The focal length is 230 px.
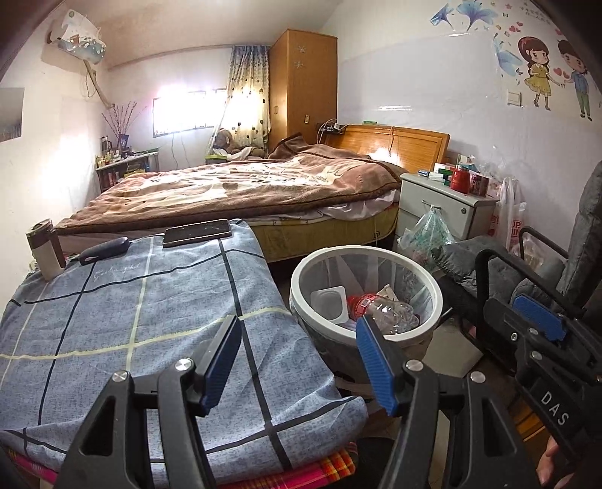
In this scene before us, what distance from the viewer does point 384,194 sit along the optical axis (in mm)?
1023

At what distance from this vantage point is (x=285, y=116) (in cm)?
199.8

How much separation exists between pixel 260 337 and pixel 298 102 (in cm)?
233.2

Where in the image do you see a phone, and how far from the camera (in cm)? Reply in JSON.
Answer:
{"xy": [198, 232], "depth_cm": 48.3}

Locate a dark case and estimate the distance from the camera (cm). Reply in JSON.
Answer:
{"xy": [104, 250], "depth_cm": 39.1}

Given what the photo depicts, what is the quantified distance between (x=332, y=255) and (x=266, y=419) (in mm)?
317

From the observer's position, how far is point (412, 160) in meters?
1.23

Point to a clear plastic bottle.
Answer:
[388, 312]

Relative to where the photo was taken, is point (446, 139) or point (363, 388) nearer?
point (363, 388)

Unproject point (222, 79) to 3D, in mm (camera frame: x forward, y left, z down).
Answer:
(2079, 912, -2191)

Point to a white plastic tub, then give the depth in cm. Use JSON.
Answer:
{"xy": [329, 301], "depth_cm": 38.2}

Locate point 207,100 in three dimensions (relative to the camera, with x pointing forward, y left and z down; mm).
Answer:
(2169, 1088, -1940)

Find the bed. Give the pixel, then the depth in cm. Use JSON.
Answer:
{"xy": [241, 188], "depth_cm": 108.5}

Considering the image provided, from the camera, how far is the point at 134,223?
0.67m

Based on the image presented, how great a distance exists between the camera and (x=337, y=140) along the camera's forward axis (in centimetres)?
200.1

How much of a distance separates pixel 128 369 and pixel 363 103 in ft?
7.42

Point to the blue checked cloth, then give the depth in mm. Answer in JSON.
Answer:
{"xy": [132, 301], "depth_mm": 296}

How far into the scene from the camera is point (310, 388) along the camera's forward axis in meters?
0.20

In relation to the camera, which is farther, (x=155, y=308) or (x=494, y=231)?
(x=494, y=231)

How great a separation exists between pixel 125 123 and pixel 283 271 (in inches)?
107.46

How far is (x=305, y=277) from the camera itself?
0.38 m

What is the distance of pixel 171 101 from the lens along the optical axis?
2.01 metres

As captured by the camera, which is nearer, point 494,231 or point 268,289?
point 268,289
